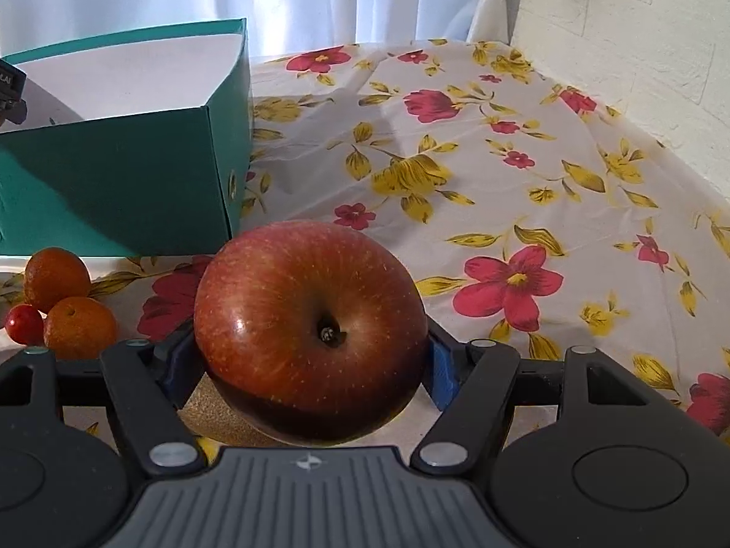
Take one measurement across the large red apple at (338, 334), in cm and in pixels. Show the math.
Real size ≈ 5.7 cm
Endpoints: (193, 323), (428, 341)
Apparent size = √((428 − 193)² + (341 − 323)²) = 236 px
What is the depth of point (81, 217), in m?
0.282
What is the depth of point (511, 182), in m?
0.371
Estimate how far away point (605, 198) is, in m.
0.345
